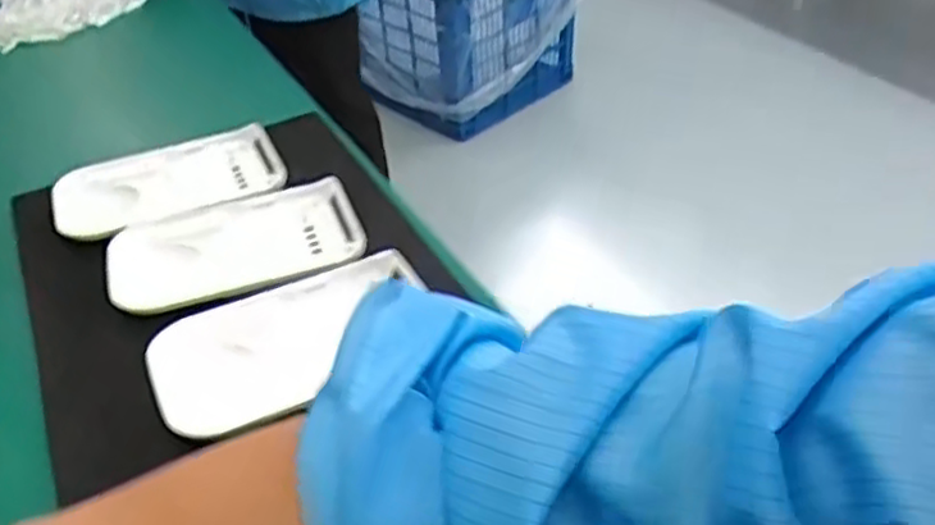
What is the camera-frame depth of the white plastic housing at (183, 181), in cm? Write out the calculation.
Edge pixels: (52, 214), (276, 150)
Actual span parallel to the image plane: about 17.4 cm
Span in pixels = sqrt((276 - 52)^2 + (214 - 150)^2) = 233 px
Focal length: about 830 px
Distance = focal length * actual span / span in pixels = 830 * 17.4 / 233 = 62.0 cm
